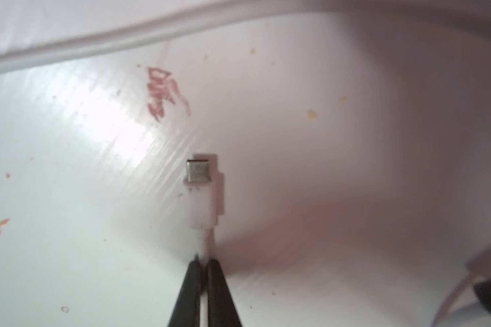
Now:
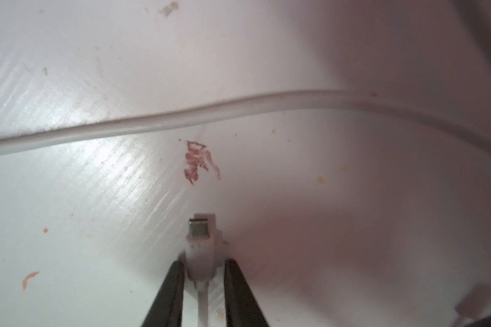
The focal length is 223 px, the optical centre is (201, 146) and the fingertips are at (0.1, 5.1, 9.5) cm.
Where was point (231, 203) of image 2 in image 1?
[206, 143]
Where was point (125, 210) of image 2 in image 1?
[88, 152]
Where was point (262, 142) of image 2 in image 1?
[239, 67]
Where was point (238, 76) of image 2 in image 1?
out of view
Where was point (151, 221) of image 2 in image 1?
[117, 164]
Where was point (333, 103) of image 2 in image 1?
[325, 7]
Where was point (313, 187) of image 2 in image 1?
[303, 124]
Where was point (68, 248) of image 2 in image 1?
[35, 195]
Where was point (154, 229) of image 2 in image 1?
[122, 174]
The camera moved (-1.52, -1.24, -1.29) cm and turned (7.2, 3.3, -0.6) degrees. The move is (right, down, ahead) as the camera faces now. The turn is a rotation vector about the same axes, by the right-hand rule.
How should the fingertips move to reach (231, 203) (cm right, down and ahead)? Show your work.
Same point in image 1: (206, 143)
Lens distortion: small
With the camera's turn undone = (206, 143) rotated by (-7.2, -3.3, 0.6) degrees = (193, 171)
Disparity in x = 193 - 231 = -38 px
Pixels from centre = 193 - 201 = -8 px
Depth = (focal length · move right - pixels from centre · move ahead) / disparity = (223 · (-1.52) - (-8) · (-1.29)) / (-38) = (-338.96 - 10.32) / (-38) = -349.28 / (-38) = 9.2 cm
Right of the camera ≈ 1.3 cm
Down from the camera ≈ 2.2 cm
Offset = (right, down, depth) - fingertips = (1.3, 2.2, 9.2) - (0.1, 5.1, 9.5) = (1.2, -2.9, -0.3) cm
Between the fingers? no
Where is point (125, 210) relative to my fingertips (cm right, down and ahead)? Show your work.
Same point in image 1: (88, 152)
Lens distortion: small
With the camera's turn undone = (88, 152) rotated by (-7.2, -3.3, 0.6) degrees = (70, 180)
Disparity in x = 70 - 125 = -55 px
Pixels from centre = 70 - 201 = -131 px
Depth = (focal length · move right - pixels from centre · move ahead) / disparity = (223 · (-1.52) - (-131) · (-1.29)) / (-55) = (-338.96 - 168.99) / (-55) = -507.95 / (-55) = 9.2 cm
Right of the camera ≈ -3.1 cm
Down from the camera ≈ 2.4 cm
Offset = (right, down, depth) - fingertips = (-3.1, 2.4, 9.2) - (0.1, 5.1, 9.5) = (-3.2, -2.7, -0.3) cm
Between the fingers? no
